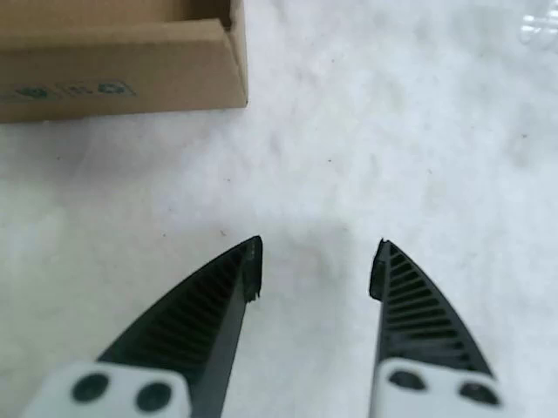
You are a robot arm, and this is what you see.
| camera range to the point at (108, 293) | 16.5 cm. |
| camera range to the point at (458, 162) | 17.4 cm. |
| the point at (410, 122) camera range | 17.7 cm. |
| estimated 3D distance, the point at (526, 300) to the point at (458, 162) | 6.5 cm. |
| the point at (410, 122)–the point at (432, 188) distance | 3.1 cm. |
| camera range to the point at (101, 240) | 16.8 cm. |
